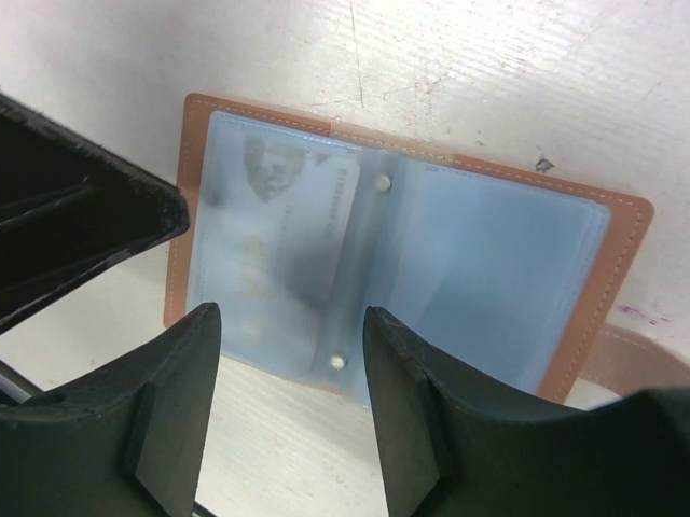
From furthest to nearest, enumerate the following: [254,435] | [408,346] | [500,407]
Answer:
[254,435] > [408,346] > [500,407]

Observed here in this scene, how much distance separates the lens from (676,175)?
0.470ft

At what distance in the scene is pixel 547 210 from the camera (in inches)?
6.08

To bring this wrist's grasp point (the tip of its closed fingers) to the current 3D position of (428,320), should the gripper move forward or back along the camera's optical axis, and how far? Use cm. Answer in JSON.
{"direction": "forward", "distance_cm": 2.2}

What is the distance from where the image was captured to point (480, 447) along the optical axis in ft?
0.19

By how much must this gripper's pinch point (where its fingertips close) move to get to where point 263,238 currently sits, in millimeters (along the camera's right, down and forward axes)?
(-14, -26, 31)

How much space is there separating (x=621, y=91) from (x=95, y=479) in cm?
15.8

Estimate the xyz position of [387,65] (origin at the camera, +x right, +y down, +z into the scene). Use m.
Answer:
(0.014, -0.063, 0.155)

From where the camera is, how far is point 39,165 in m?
0.11

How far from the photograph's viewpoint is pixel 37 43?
18.8 cm

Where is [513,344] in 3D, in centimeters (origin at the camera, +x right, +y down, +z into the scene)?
(5.8, 3.0, 16.7)

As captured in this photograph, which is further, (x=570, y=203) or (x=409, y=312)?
(x=409, y=312)

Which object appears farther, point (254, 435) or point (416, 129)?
point (254, 435)

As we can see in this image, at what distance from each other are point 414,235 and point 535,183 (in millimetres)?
41

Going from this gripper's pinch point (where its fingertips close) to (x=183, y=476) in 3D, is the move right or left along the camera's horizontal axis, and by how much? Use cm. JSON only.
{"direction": "left", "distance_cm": 1.8}

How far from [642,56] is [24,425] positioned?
0.540 ft

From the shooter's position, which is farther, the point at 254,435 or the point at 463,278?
the point at 254,435

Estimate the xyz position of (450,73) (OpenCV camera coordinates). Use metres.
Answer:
(0.033, -0.058, 0.151)

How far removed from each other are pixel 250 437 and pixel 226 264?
0.09m

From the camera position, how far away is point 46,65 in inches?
7.48

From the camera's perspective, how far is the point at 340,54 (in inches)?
6.21

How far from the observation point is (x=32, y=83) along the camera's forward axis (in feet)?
0.64

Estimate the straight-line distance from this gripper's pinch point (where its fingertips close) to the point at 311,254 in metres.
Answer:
0.04

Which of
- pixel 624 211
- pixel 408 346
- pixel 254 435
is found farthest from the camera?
pixel 254 435

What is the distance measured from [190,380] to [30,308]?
1.89 inches

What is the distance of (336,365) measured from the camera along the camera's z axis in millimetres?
187

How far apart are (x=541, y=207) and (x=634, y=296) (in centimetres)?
4.0
